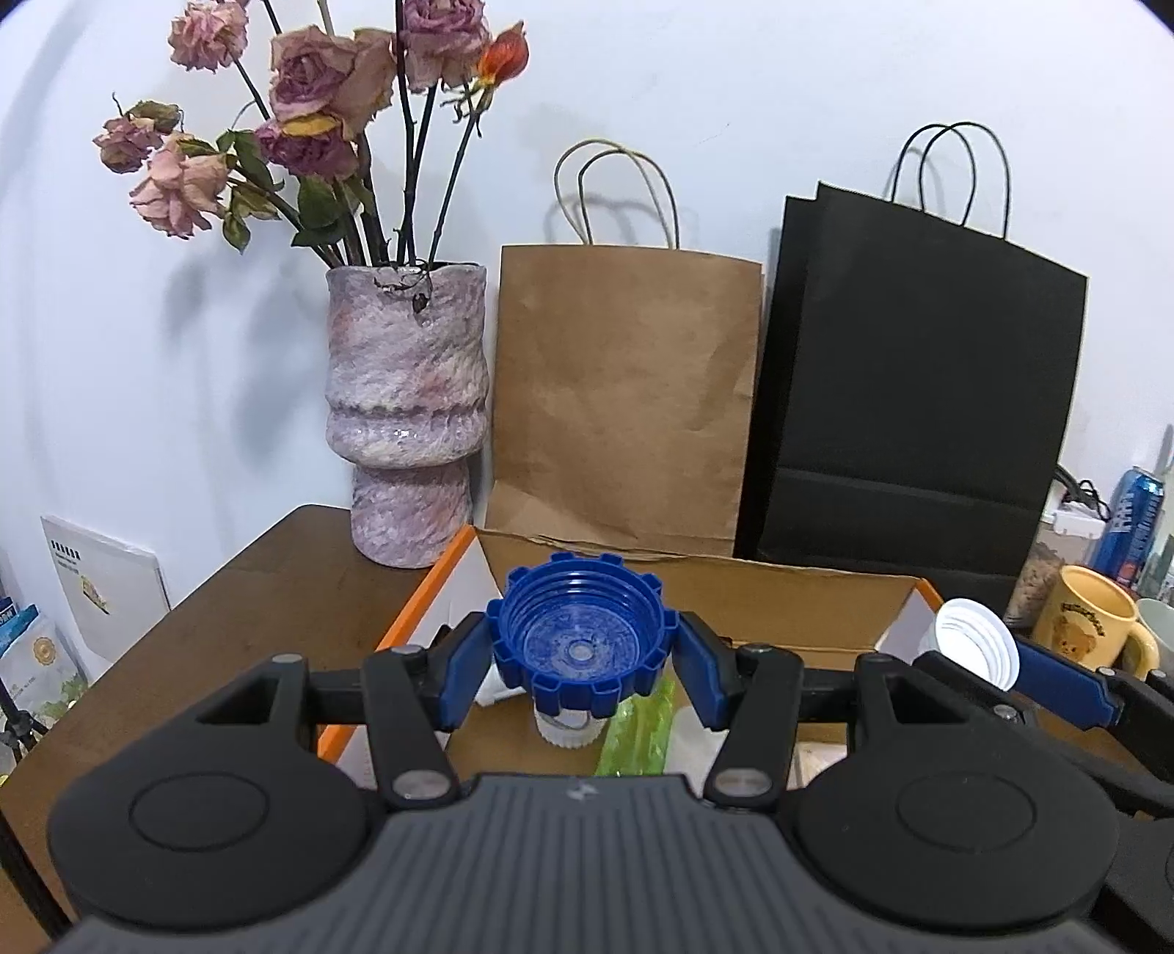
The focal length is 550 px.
estimated width of the blue scalloped cap at pixel (585, 630): 4.7cm
the brown paper bag at pixel (625, 352) or the blue scalloped cap at pixel (585, 630) in front: the blue scalloped cap
3D dist the brown paper bag at pixel (625, 352) to the blue scalloped cap at pixel (585, 630): 28.4cm
